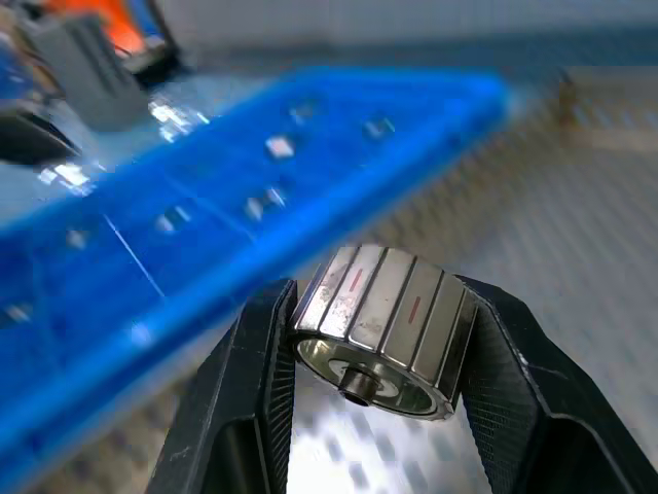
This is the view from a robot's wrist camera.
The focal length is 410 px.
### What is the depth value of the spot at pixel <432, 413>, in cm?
Its depth is about 8.4cm.

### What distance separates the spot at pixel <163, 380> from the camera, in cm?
Its depth is about 17.4cm.

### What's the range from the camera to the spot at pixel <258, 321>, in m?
The camera is 0.077m from the spot at pixel <258, 321>.

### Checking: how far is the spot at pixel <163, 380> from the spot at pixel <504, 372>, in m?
About 0.149m apart.

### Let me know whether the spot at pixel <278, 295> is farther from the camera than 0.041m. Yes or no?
Yes.

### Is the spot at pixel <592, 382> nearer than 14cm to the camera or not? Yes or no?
Yes.

